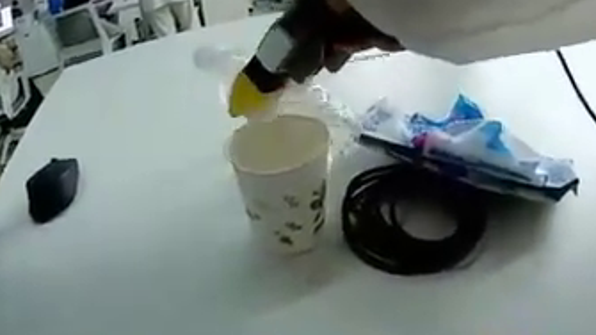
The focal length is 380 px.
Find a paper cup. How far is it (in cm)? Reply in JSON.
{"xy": [278, 154], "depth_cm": 27.0}
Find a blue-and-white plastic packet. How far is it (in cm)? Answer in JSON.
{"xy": [472, 148], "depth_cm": 24.5}
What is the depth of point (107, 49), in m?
2.261
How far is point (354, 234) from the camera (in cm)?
26.7
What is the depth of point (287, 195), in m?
0.226
